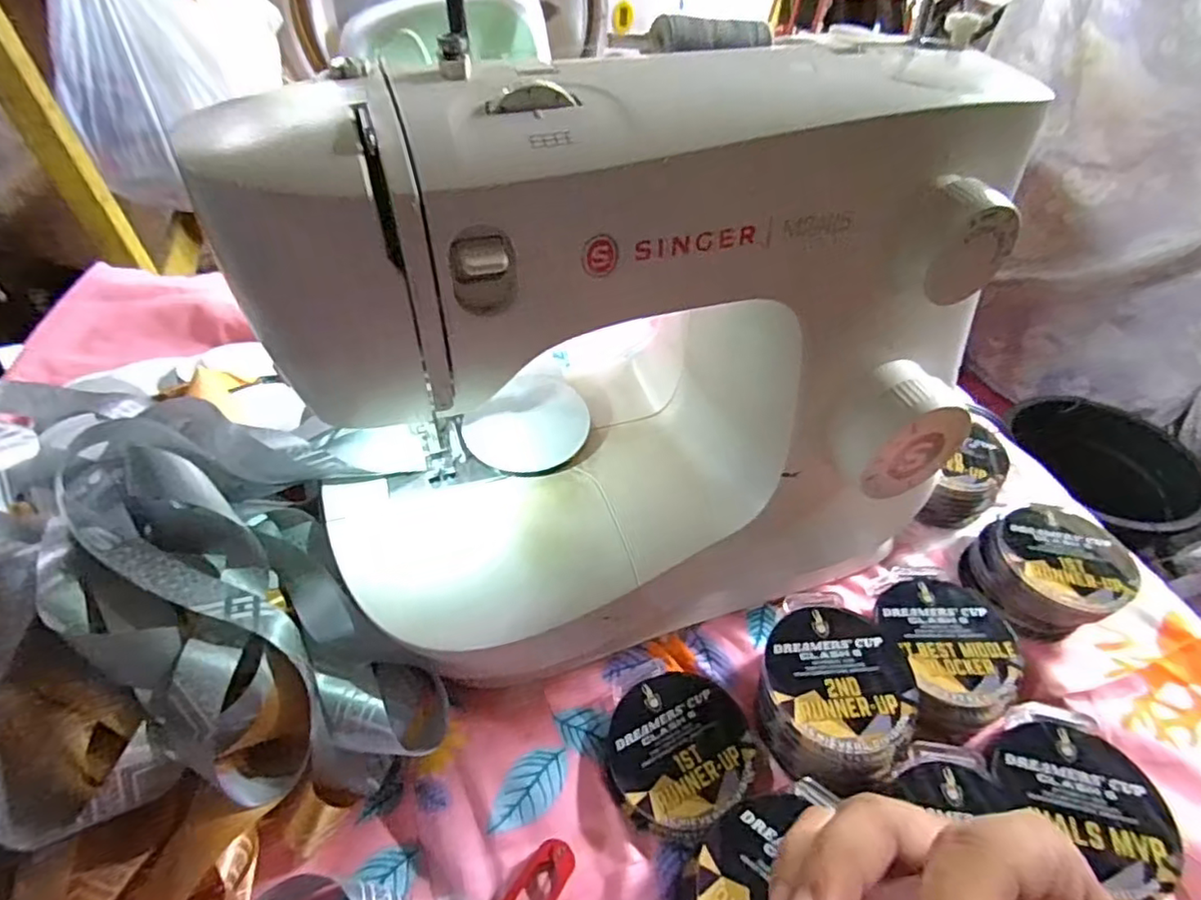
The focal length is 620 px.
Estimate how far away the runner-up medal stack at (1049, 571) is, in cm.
38.5
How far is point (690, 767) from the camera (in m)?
0.319
